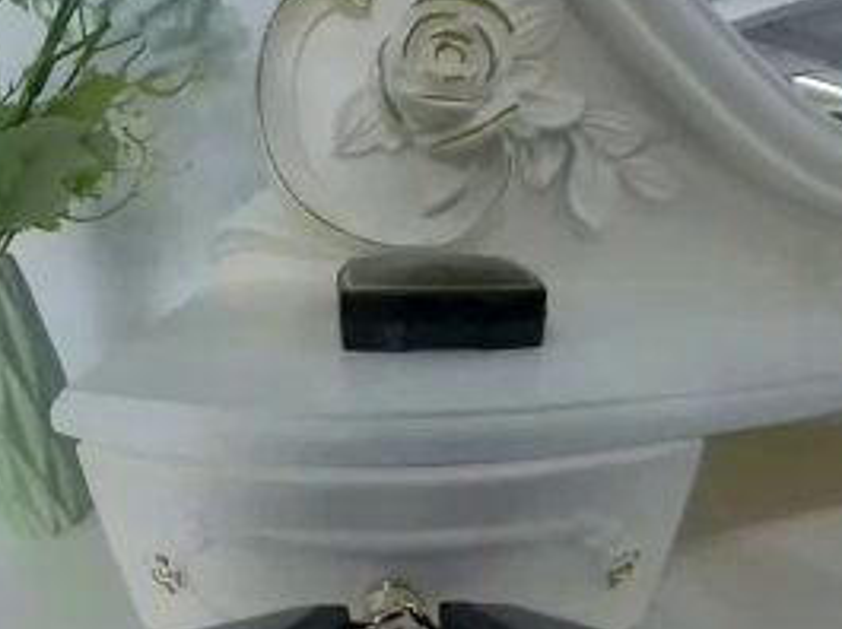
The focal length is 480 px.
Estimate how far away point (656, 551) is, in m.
0.126
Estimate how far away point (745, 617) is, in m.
0.145
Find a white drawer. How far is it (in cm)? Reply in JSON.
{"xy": [386, 500], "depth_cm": 11.5}
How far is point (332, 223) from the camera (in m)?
0.218
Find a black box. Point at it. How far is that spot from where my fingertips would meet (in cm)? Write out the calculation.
Where the fingertips would meet: pixel (421, 582), depth ≈ 11.0 cm
Black box: pixel (446, 303), depth ≈ 14.2 cm
Forward = object depth - fingertip depth = 14.2 - 11.0 = 3.2 cm
Right of the fingertips ≈ 0.9 cm
Down from the fingertips ≈ -7.2 cm
Total distance = √(forward² + right² + down²) = √(3.2² + 0.9² + (-7.2)²) = 7.9 cm
